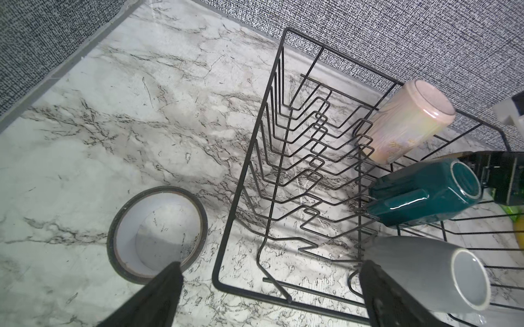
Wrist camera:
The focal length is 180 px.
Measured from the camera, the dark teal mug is 230 millimeters away.
